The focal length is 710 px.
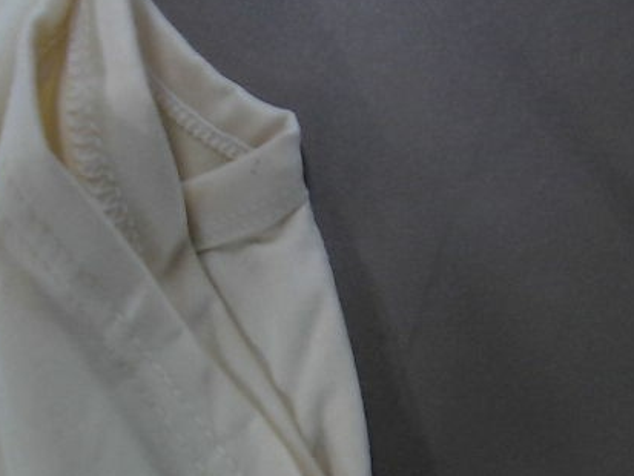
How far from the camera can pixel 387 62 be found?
0.17m

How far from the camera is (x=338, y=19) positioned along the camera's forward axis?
0.18m

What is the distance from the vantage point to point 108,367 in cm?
16.5

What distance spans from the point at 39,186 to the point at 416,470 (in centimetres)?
11.0

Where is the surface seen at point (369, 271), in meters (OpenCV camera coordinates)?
(0.012, 0.008, 0.168)

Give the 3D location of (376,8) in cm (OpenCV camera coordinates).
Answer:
(1.4, -5.6, 17.5)

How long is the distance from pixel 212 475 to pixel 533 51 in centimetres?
12.4

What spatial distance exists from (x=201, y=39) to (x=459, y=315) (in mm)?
93

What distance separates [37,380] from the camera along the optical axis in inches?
6.39

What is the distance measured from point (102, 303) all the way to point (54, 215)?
0.02 metres

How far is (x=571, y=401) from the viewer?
0.16m

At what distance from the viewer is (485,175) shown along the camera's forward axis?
6.61 inches

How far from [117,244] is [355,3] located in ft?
0.27

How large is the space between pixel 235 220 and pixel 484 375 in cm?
6.8

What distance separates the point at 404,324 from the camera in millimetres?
165

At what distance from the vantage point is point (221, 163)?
0.567 feet

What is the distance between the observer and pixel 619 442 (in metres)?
0.16

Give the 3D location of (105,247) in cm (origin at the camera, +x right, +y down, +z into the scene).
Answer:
(-5.1, 0.2, 16.8)
